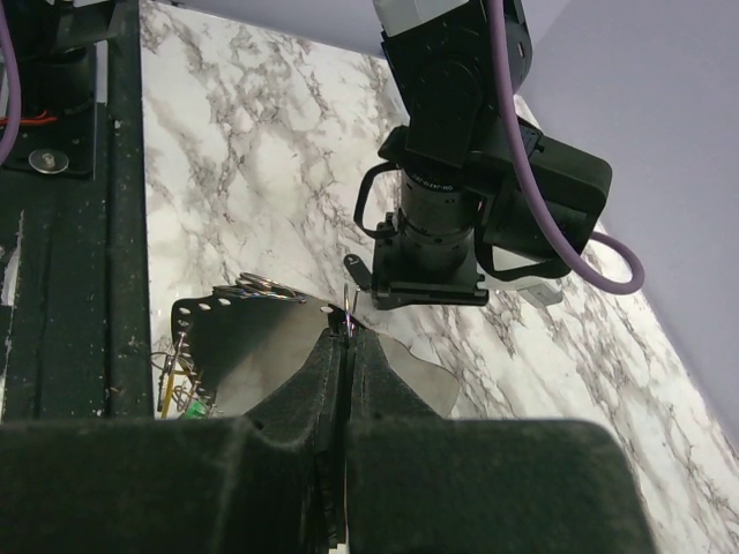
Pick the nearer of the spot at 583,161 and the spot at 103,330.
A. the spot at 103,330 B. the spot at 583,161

B.

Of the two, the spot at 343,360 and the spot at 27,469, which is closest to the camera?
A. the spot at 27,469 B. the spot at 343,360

A.

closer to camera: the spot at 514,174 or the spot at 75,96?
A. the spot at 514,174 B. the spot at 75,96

A.

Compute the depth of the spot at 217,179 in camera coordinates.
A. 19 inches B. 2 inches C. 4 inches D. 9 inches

A.

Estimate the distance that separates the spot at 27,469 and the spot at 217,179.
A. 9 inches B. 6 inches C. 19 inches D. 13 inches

C.

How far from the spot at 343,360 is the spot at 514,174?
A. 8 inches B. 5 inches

A.

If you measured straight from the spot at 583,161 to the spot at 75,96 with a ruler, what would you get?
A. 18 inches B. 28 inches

A.

